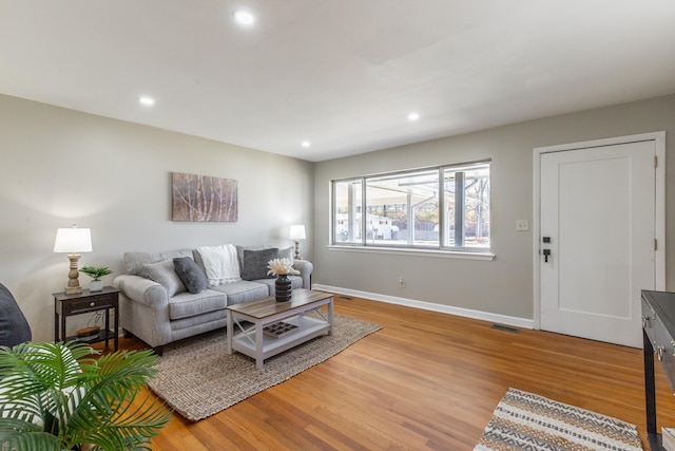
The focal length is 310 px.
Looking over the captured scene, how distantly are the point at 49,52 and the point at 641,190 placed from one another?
16.2ft

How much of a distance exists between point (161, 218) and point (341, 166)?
284 cm

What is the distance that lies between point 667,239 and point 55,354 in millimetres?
4244

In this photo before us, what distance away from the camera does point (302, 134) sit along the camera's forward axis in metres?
3.93

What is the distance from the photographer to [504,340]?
10.2 ft

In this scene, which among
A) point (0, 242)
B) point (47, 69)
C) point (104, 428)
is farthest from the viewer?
point (0, 242)

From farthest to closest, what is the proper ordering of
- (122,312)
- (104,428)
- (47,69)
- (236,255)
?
(236,255), (122,312), (47,69), (104,428)

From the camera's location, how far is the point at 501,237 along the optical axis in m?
3.67

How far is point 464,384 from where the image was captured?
2.29 meters

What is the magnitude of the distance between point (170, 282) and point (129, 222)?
958mm

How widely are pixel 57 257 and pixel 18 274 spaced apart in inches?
11.6

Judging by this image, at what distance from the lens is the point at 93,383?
81cm

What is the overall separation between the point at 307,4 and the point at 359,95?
47.5 inches

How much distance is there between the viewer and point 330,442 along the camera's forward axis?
5.61 ft

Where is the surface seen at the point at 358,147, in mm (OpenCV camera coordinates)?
(308, -1169, 4602)

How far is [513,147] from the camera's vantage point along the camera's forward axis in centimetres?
357

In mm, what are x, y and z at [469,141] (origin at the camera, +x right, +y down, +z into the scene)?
(1673, -1067, 3885)

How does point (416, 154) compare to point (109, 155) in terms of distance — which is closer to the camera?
point (109, 155)

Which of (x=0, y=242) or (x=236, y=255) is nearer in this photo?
(x=0, y=242)

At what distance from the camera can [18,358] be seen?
0.80m

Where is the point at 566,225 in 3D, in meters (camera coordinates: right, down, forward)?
(2.43, 0.00, 3.26)

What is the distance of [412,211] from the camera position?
15.0ft
